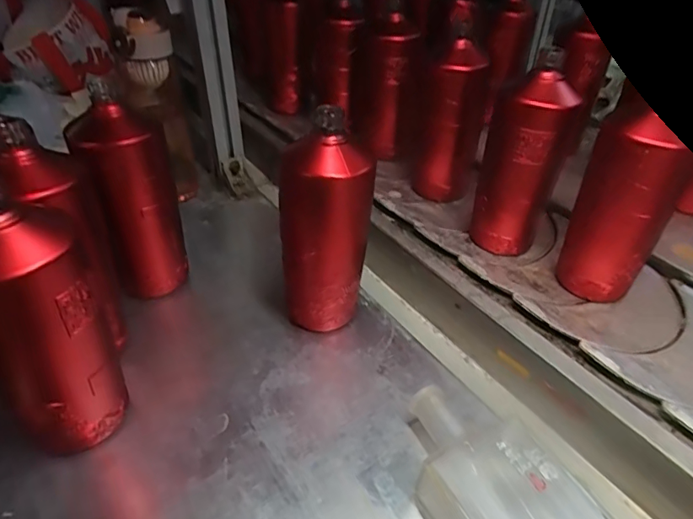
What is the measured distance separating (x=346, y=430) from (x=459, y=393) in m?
0.112

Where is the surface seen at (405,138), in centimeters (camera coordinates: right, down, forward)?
(9.2, -18.7, 74.1)

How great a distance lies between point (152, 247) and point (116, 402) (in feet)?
0.524

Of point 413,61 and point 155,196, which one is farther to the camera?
point 413,61

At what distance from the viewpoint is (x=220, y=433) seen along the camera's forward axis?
0.389 metres

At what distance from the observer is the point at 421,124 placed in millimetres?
689

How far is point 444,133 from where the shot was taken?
608 millimetres

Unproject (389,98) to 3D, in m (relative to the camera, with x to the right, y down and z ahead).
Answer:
(0.062, -0.236, 0.703)

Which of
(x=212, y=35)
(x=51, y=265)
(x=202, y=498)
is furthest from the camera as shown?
(x=212, y=35)

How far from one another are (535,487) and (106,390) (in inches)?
12.25

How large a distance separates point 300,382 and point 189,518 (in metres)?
0.141

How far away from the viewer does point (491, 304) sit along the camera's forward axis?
47.3 cm

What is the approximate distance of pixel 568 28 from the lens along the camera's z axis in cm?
68.9

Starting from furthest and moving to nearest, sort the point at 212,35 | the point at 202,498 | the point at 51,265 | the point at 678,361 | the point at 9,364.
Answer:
the point at 212,35
the point at 678,361
the point at 202,498
the point at 9,364
the point at 51,265

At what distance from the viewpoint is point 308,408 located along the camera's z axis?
0.417 m

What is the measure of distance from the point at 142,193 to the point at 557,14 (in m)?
0.994

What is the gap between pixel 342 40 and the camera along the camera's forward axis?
2.511ft

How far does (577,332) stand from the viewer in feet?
1.493

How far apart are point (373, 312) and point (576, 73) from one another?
49.1 cm

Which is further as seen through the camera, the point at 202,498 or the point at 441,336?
the point at 441,336

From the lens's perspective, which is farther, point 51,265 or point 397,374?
point 397,374

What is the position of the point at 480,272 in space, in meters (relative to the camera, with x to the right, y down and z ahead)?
(0.146, 0.014, 0.521)

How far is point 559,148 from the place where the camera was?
2.456ft
